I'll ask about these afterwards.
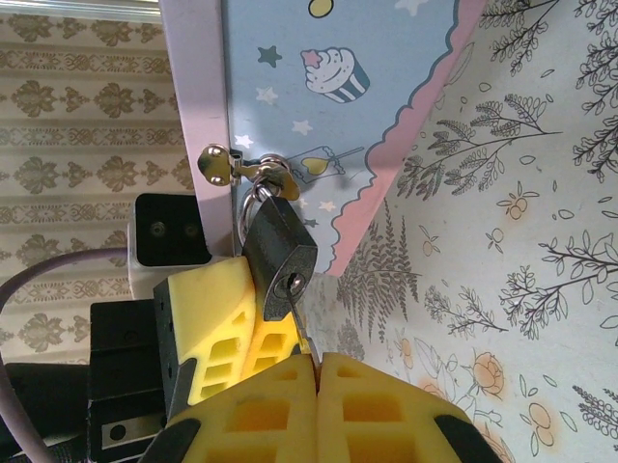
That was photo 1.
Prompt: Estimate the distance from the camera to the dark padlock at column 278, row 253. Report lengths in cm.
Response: 11.5cm

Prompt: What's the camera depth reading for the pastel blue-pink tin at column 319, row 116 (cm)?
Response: 11.8cm

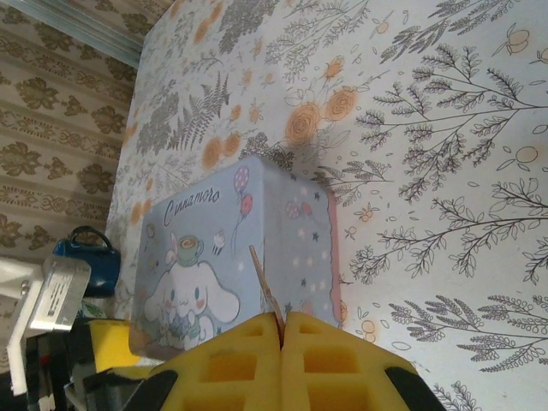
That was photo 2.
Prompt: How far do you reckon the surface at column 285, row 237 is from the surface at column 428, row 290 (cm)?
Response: 8.7cm

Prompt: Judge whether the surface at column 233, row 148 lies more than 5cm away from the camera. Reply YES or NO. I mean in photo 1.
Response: YES

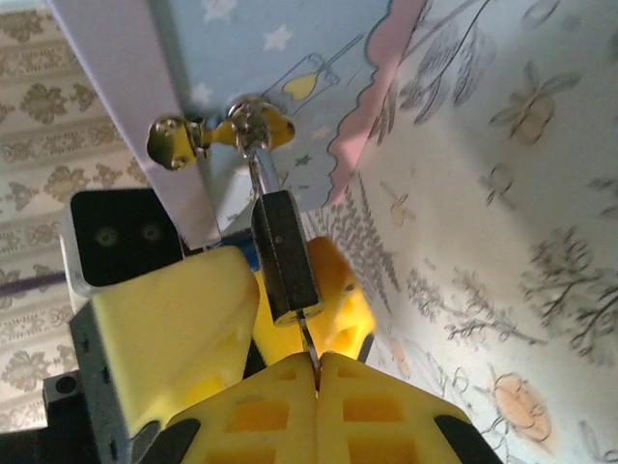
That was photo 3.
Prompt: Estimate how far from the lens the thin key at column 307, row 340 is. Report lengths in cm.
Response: 8.9cm

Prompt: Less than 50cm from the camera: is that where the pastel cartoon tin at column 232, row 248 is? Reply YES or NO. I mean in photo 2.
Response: YES

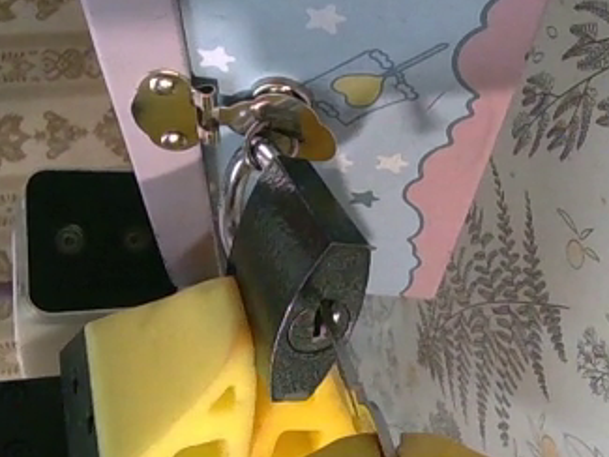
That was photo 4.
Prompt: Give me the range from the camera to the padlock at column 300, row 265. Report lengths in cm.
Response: 11.3cm

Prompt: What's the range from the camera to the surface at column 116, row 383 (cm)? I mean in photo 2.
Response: 18.3cm

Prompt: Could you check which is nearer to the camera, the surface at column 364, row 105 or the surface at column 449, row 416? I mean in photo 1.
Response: the surface at column 449, row 416

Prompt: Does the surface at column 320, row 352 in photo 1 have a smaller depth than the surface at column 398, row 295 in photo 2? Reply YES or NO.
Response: NO

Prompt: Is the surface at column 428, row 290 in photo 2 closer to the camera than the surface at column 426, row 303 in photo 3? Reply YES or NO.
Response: NO

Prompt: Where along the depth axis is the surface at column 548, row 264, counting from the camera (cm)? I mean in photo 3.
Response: 7.3cm

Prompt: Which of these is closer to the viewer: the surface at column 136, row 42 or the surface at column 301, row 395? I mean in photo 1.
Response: the surface at column 301, row 395

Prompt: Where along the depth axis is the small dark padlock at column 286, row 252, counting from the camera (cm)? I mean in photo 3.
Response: 8.6cm

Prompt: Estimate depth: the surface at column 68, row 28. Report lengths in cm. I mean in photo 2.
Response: 70.9cm

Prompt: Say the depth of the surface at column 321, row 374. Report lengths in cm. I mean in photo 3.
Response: 8.0cm

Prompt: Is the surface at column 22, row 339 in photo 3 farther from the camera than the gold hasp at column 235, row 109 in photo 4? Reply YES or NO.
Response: YES

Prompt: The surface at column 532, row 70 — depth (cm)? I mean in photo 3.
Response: 6.5cm

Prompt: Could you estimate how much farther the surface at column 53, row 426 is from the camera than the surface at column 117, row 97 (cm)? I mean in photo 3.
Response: 3.5cm

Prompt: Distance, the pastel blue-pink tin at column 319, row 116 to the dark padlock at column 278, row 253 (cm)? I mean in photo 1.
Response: 4.4cm

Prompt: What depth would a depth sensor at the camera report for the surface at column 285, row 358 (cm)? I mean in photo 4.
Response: 11.8cm

